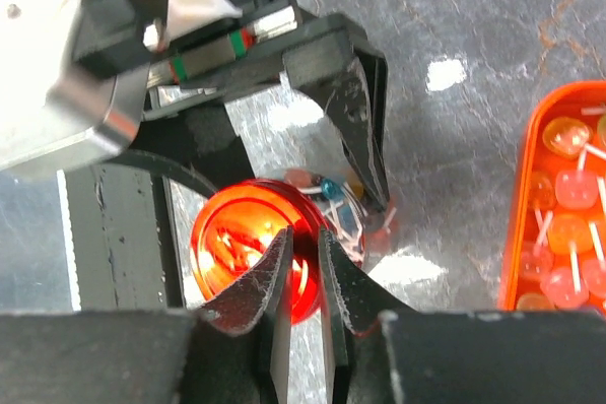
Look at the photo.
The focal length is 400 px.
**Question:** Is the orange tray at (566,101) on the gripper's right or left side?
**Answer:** right

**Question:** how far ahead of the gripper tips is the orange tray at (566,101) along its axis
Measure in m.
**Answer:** 0.076m

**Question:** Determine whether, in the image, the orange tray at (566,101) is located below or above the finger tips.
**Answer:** above

